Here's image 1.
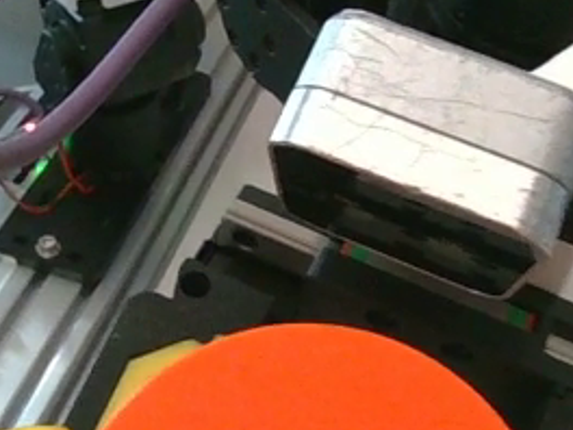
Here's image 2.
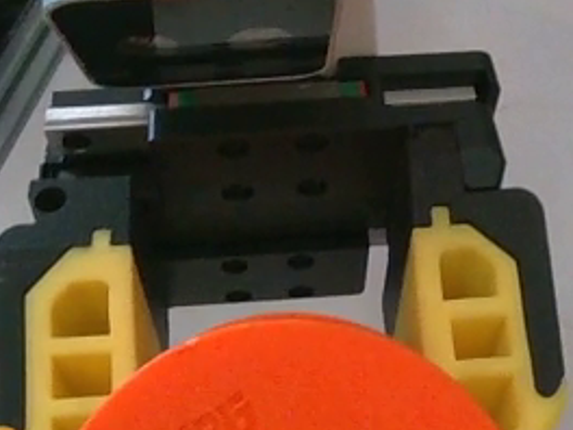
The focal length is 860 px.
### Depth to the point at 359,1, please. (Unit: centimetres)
16.3 cm

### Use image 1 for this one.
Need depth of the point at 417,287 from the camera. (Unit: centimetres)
17.1 cm

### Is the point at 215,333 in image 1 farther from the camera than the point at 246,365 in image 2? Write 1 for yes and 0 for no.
1

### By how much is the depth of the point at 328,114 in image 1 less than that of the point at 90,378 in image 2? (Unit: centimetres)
4.2 cm

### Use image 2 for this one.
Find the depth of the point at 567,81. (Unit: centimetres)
57.0 cm

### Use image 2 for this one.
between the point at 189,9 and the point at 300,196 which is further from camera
The point at 300,196

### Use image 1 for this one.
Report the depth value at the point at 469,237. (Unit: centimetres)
11.6 cm

